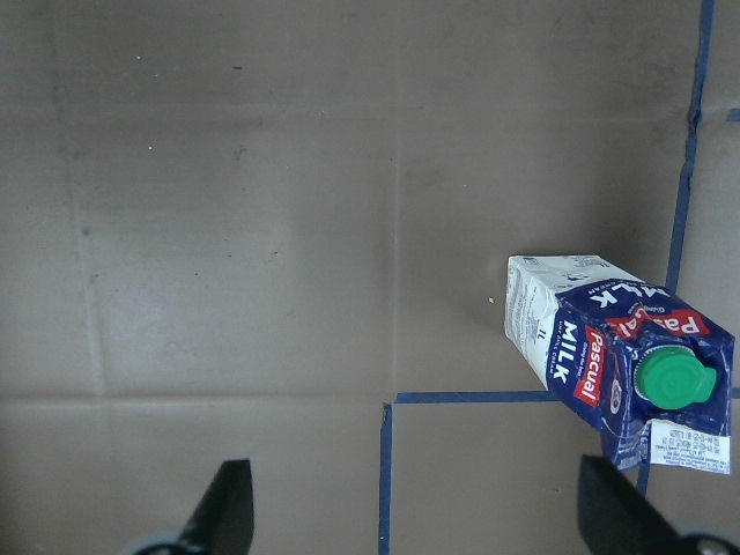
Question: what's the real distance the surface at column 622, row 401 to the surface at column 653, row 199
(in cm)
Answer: My estimate is 22.7 cm.

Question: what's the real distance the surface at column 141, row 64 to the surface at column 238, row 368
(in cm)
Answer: My estimate is 24.9 cm.

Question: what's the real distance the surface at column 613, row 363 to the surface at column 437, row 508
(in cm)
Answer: My estimate is 28.0 cm.

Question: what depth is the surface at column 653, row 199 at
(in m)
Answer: Somewhere near 0.433 m.

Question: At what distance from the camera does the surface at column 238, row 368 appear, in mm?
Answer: 456 mm from the camera.

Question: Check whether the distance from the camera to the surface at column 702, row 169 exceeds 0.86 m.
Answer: no

